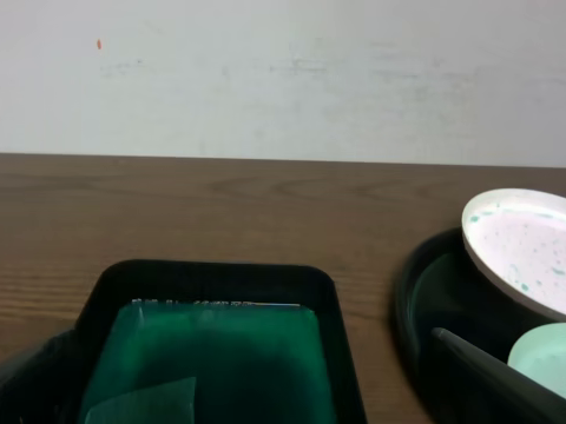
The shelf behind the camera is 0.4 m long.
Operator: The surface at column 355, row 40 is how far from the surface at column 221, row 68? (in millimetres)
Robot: About 187mm
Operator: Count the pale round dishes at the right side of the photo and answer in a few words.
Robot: Two pale dishes
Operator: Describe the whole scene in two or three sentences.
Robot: A brown wooden table stands against a whitish wall with a few faint marks. On the left is a black rectangular tray with something shiny and dark green in it, and on the right is a round black container with a white speckled dish and a mint green dish. Dark gripper parts show at the lower edges.
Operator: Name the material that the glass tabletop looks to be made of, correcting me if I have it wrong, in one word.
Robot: Wood
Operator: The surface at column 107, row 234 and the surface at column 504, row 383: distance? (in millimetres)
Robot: About 407mm
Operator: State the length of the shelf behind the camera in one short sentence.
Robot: The shelf is 0.4 m long.
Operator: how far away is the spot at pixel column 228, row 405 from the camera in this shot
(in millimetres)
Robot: About 251mm
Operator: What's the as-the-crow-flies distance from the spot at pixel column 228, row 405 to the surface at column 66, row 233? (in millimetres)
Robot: About 271mm
